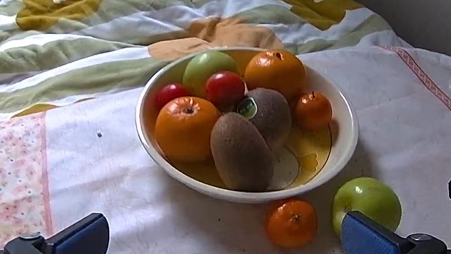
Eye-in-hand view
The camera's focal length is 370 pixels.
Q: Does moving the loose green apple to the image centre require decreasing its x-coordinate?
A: Yes.
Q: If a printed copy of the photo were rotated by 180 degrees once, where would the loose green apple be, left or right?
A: Left.
